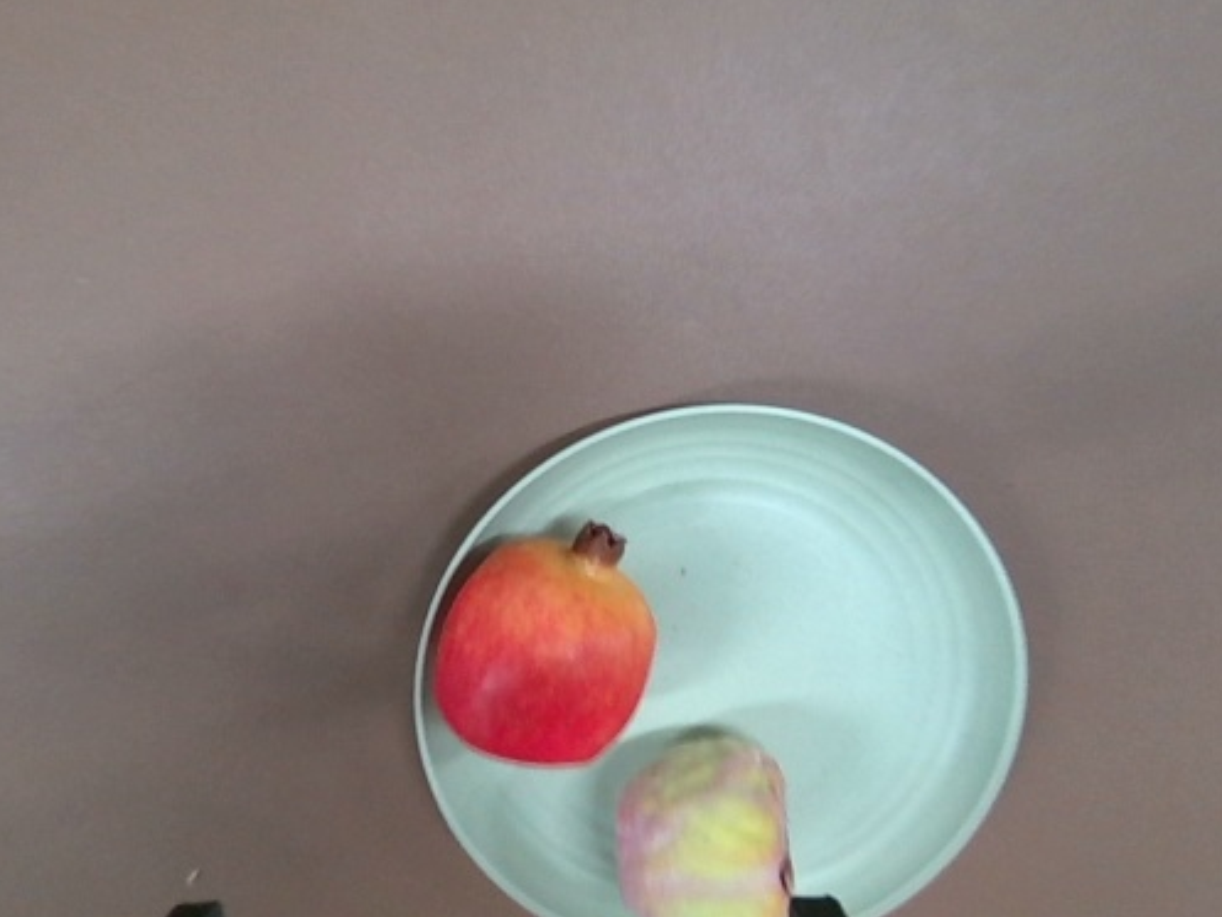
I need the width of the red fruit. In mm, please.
70 mm
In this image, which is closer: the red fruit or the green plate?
The red fruit sits closer.
